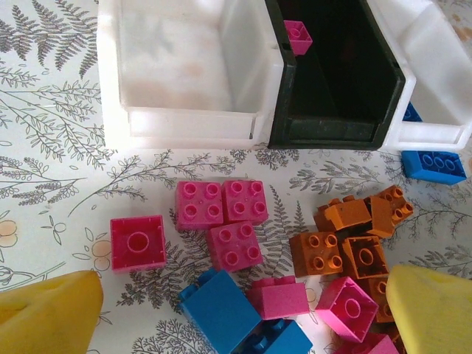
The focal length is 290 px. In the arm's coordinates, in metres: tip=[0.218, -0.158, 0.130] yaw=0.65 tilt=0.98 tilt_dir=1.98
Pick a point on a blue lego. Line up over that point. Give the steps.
Blue lego: at (221, 306)
Going straight down, the gripper lands at: (193, 302)
Error right in the image: about 0.016 m
Error up in the image: about -0.002 m
Image right, in the arm's axes = (cos(yaw), sin(yaw)) = (cos(0.65), sin(0.65)) = (0.796, 0.605)
Image up, in the arm's axes = (-sin(yaw), cos(yaw)) = (-0.605, 0.796)
Move = error right * image right + error up * image up = 0.016 * (0.796, 0.605) + (-0.002) * (-0.605, 0.796) = (0.014, 0.008) m
Target = tip + move = (0.218, -0.158) + (0.014, 0.008) = (0.232, -0.150) m
Length of the move = sqrt(0.014^2 + 0.008^2) = 0.016 m
Lined up to begin with (within 0.02 m)? 0.016 < 0.02, so yes
